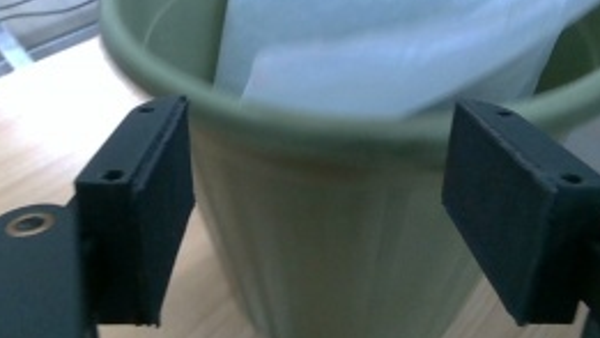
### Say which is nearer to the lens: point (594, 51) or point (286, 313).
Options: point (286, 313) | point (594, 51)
point (594, 51)

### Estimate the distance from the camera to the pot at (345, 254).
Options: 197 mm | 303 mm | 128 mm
197 mm

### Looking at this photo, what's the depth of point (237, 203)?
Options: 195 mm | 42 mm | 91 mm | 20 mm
195 mm

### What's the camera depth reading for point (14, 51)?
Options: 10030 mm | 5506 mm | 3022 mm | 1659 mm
1659 mm

